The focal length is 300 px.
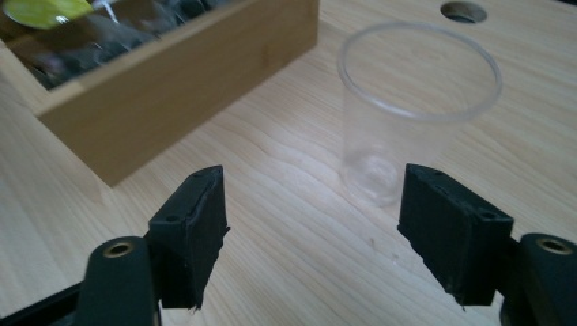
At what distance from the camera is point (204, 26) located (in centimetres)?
19.3

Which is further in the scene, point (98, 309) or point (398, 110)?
point (398, 110)

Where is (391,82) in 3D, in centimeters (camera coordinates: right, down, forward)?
(6.1, -4.8, 17.4)

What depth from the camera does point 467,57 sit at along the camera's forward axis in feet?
0.47

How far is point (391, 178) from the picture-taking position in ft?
0.56

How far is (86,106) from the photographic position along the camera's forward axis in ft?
0.54

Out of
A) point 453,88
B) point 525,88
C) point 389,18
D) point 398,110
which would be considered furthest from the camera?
point 389,18

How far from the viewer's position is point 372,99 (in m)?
0.12

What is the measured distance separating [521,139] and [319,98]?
0.524ft

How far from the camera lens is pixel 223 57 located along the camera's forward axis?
219 millimetres

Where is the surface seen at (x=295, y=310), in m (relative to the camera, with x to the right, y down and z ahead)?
(0.004, 0.081, 0.162)

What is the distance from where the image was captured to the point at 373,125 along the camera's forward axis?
0.14 metres

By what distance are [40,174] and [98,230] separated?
0.07 m

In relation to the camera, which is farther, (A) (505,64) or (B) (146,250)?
(A) (505,64)

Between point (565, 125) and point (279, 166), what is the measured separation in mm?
227

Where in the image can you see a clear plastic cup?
(408, 116)

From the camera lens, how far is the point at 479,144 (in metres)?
0.22

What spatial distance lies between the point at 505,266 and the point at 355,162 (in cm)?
11.0
